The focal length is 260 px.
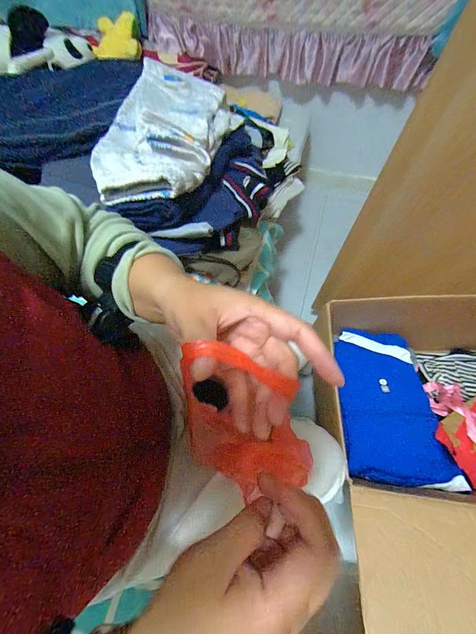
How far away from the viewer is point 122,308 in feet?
0.899

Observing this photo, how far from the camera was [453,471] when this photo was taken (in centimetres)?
57.2

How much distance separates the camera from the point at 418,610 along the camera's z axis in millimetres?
359

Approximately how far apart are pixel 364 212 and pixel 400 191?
78 mm

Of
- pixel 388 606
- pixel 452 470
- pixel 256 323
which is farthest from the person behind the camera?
pixel 452 470

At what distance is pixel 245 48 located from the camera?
89.9 cm

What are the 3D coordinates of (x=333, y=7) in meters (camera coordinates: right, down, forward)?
(0.285, -0.927, 0.781)

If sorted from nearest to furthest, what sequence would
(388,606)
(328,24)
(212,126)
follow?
(388,606), (212,126), (328,24)

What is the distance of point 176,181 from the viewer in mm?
371

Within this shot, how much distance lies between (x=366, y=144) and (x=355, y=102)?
0.176 metres

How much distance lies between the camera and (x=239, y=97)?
1.039m

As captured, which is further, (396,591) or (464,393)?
(464,393)

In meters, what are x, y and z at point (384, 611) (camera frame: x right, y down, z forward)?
(0.206, 0.413, 0.366)

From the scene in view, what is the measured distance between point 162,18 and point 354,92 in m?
0.776

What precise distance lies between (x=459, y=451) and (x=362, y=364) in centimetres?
29.0

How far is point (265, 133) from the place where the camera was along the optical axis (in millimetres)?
865

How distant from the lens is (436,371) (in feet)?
2.671

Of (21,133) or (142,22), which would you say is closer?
(21,133)

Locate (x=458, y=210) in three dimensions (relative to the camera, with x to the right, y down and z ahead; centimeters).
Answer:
(43.2, -20.9, 51.2)

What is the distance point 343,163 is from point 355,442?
1.208 meters

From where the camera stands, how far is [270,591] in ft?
0.479

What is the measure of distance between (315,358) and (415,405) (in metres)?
0.667

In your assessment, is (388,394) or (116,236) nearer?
(116,236)
